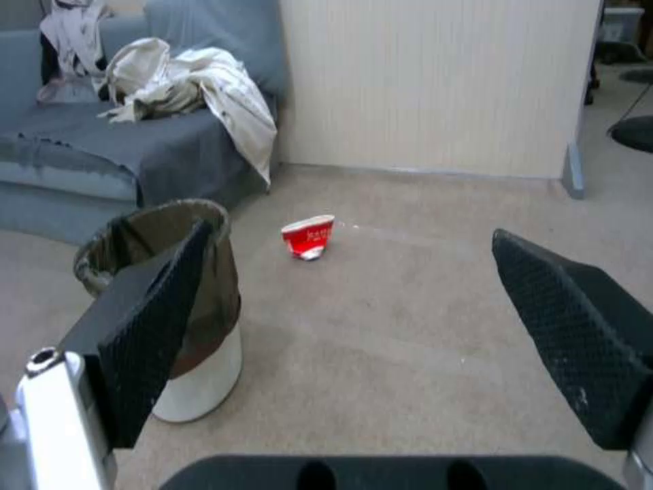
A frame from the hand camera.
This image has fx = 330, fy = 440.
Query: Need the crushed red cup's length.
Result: In the real world, the longest dimension of the crushed red cup is about 5.1 inches.
